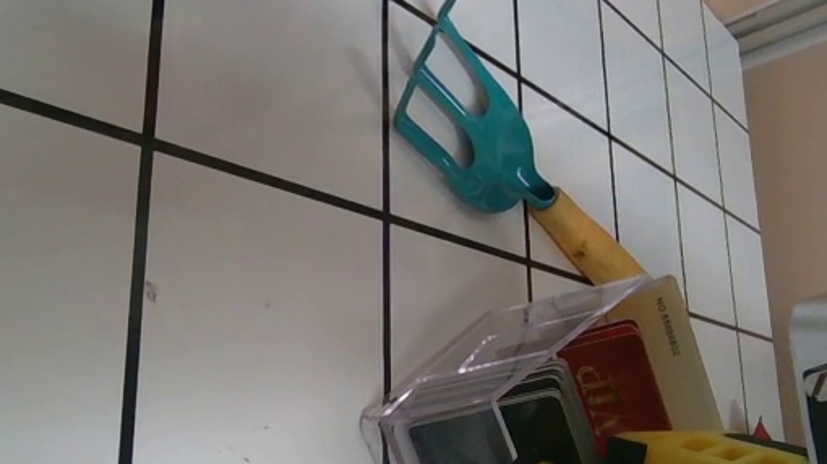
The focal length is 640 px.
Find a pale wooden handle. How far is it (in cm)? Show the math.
Position in the image: (589, 247)
Edge pixels: (571, 259), (602, 228)
Size in pixels = √((602 − 571)² + (259 − 228)²) = 44 px
Real size ≈ 2.1 cm
Depth = focal length × real size ÷ size in pixels = 640 × 2.1 ÷ 44 = 30.5 cm
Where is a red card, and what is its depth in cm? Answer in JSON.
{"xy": [607, 360], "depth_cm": 23.0}
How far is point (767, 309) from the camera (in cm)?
57.0
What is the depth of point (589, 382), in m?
0.232
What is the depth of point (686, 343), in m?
0.253
